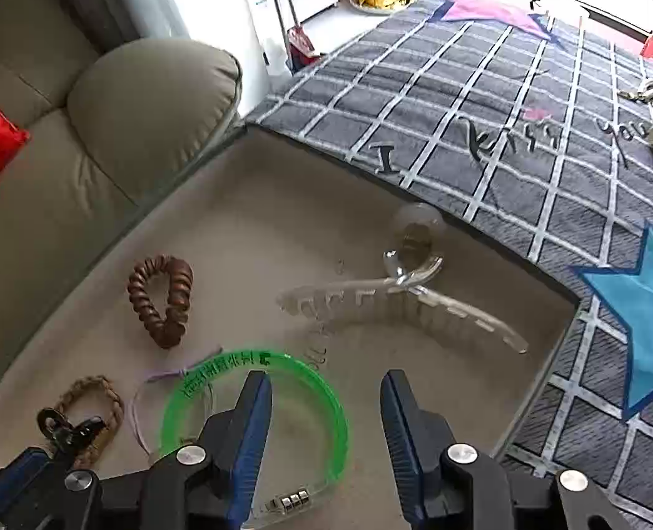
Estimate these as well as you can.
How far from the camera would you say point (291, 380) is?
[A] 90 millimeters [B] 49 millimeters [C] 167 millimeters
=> [C] 167 millimeters
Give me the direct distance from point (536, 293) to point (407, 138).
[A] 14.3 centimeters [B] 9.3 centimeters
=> [A] 14.3 centimeters
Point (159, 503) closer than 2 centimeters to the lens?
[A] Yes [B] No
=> [B] No
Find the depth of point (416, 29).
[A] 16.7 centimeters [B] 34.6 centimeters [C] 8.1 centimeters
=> [B] 34.6 centimeters
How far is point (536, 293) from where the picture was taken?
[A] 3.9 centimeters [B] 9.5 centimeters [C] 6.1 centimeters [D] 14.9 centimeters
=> [D] 14.9 centimeters
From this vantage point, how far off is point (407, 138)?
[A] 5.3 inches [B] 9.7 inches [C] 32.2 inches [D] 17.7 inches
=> [B] 9.7 inches
